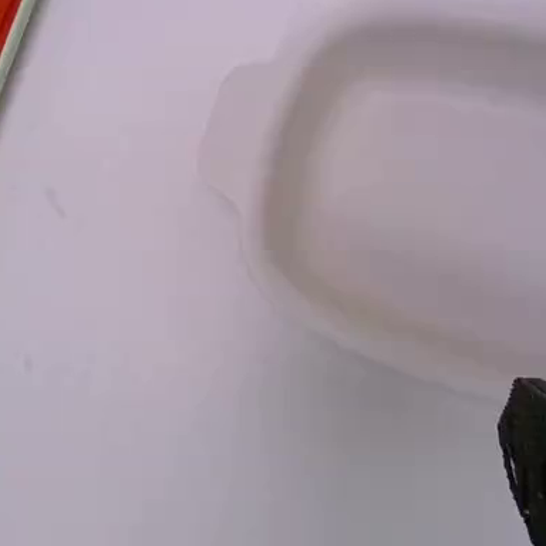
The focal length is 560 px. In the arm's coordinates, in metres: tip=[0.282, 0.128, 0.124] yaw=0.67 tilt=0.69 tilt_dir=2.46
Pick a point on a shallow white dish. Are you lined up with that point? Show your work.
Shallow white dish: at (455, 186)
Going straight down, the gripper lands at: (305, 365)
Error right in the image ≈ 0.070 m
Error up in the image ≈ 0.077 m
Image right, in the arm's axes = (cos(yaw), sin(yaw)) = (cos(0.67), sin(0.67)) = (0.784, 0.621)
Image up, in the arm's axes = (-sin(yaw), cos(yaw)) = (-0.621, 0.784)
Move = error right × image right + error up × image up = 0.070 × (0.784, 0.621) + 0.077 × (-0.621, 0.784) = (0.007, 0.104) m
New position = tip + move = (0.282, 0.128) + (0.007, 0.104) = (0.289, 0.232) m
Length of the move = √(0.007² + 0.104²) = 0.104 m
Lined up (within 0.02 m)? 0.104 ≥ 0.02, so no
